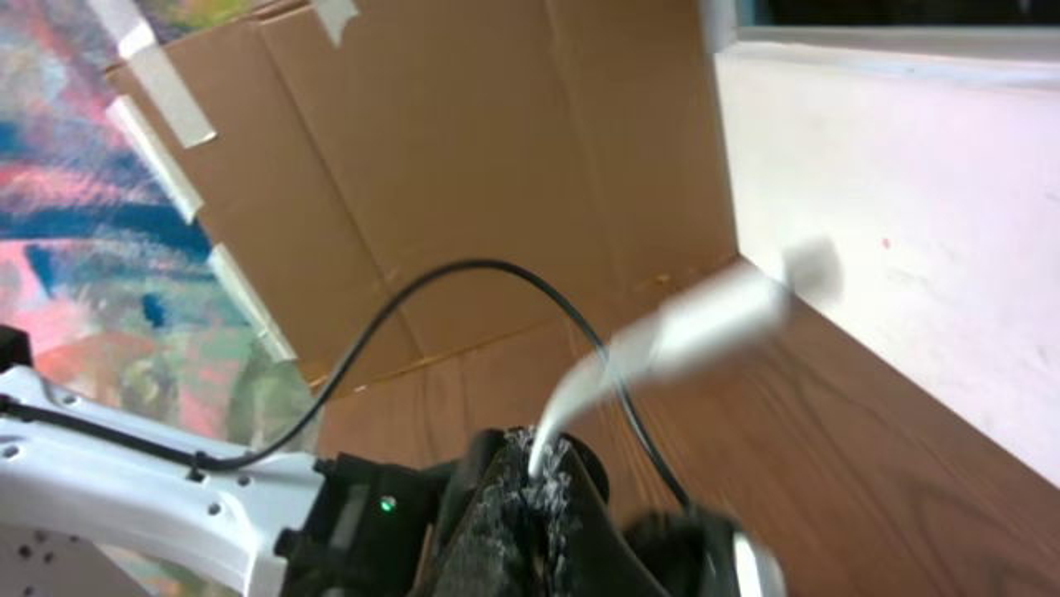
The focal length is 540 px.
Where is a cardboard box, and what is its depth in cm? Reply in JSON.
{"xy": [494, 131], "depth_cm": 81.5}
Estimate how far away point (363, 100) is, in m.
0.770
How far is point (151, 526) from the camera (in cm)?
25.1
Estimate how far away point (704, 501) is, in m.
0.581
